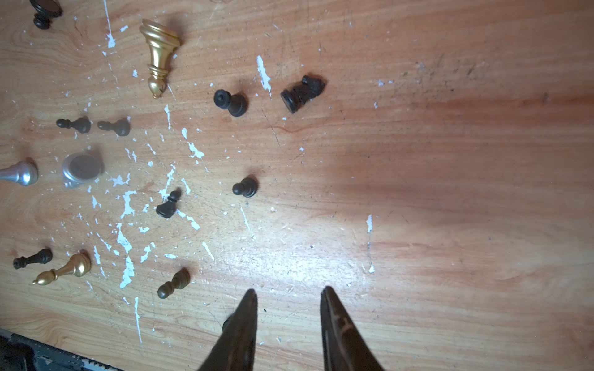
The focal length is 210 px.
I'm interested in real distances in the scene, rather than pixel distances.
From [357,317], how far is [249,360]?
0.116m

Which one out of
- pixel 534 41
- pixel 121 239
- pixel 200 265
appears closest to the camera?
pixel 534 41

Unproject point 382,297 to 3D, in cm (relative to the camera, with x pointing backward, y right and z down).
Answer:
(-16.0, 7.1, 8.4)

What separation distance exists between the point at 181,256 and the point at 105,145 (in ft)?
0.468

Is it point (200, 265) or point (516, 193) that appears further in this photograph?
point (200, 265)

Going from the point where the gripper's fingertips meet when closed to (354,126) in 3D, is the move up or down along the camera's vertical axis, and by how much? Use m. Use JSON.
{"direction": "up", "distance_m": 0.089}

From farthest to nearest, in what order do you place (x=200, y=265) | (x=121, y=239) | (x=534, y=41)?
1. (x=121, y=239)
2. (x=200, y=265)
3. (x=534, y=41)

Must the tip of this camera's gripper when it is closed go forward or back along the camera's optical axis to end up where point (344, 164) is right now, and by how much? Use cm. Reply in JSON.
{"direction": "forward", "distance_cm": 6.6}

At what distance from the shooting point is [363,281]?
0.163 metres

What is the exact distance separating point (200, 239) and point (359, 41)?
8.18 inches

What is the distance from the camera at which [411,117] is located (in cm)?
14.6

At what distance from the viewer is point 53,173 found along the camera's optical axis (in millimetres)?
255

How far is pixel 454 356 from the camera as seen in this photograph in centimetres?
15.0

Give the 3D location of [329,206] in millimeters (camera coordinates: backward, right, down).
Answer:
(-166, 32, 19)

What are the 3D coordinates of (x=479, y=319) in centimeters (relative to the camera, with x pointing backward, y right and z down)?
(-14.4, 13.1, 9.0)

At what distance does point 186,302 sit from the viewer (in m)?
0.213

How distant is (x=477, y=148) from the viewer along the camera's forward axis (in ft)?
0.449

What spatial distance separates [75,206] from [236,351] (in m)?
0.302

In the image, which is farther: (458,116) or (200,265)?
(200,265)

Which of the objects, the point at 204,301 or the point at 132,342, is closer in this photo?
the point at 204,301

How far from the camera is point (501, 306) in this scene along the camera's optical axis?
0.459 feet

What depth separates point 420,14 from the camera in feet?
0.459

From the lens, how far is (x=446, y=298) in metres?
0.149

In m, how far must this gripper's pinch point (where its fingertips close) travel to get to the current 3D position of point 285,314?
0.107

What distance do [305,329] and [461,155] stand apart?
0.571 ft

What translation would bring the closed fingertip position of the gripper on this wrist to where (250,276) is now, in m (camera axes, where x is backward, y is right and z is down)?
(-0.096, -0.037, 0.030)

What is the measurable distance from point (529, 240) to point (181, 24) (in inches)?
12.17
